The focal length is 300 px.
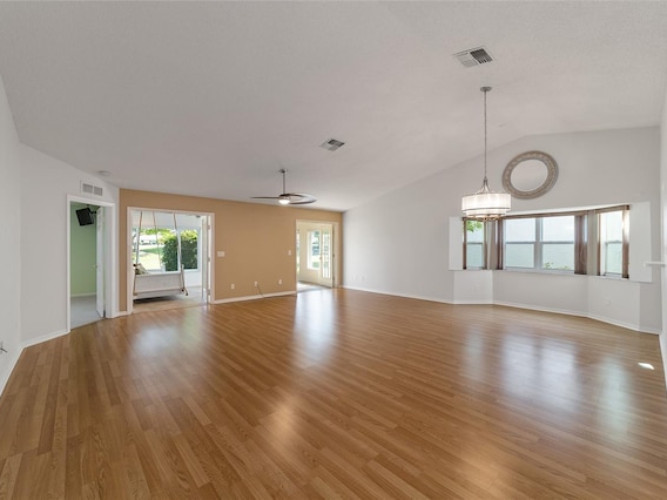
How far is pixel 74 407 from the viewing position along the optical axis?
2471 mm

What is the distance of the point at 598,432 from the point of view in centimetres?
218

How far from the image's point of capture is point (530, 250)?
21.9ft

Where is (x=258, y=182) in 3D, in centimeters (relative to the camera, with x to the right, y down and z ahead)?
(-156, -141, 625)

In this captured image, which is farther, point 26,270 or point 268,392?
point 26,270

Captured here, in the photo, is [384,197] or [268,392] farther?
[384,197]

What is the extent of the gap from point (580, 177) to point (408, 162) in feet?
10.0

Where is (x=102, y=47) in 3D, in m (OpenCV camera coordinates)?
(-1.92, -1.69, 2.47)

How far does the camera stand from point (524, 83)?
3.79 meters

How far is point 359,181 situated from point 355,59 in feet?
13.4

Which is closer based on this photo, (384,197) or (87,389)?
(87,389)

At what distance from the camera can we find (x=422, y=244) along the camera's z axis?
763 cm

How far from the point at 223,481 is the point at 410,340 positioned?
3126 millimetres

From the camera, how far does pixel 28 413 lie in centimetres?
239

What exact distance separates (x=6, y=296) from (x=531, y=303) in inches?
330

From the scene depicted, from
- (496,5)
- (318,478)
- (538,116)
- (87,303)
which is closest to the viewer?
(318,478)

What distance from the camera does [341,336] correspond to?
4.50 meters

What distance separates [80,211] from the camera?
6.37 metres

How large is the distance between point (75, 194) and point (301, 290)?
19.4 ft

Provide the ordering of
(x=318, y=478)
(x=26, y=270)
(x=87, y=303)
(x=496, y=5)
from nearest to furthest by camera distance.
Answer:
(x=318, y=478)
(x=496, y=5)
(x=26, y=270)
(x=87, y=303)

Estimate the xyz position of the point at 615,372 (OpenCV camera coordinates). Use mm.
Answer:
(3007, 1308, 3233)

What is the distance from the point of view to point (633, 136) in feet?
16.1

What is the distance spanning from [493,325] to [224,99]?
17.3 feet
